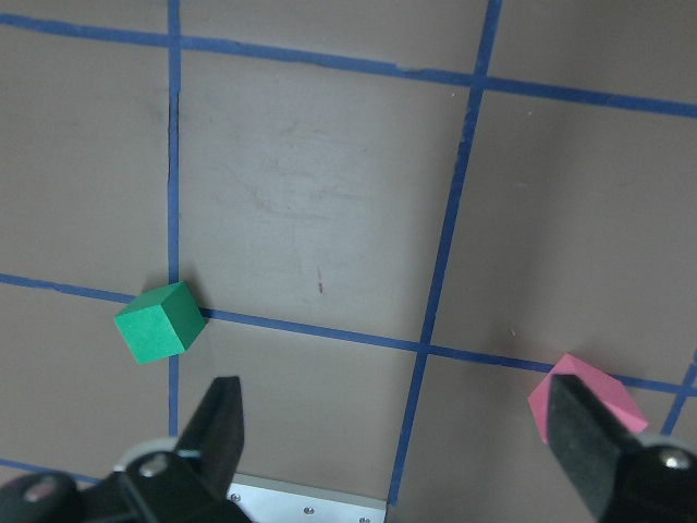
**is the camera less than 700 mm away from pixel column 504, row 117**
yes

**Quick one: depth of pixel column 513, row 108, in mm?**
~391 mm

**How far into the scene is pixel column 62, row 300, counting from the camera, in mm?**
~491 mm

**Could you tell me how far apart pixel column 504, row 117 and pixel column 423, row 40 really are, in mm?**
~85 mm

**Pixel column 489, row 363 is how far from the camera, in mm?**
~470 mm

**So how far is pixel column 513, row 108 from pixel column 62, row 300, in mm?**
~445 mm

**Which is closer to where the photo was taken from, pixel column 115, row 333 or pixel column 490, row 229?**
pixel column 490, row 229

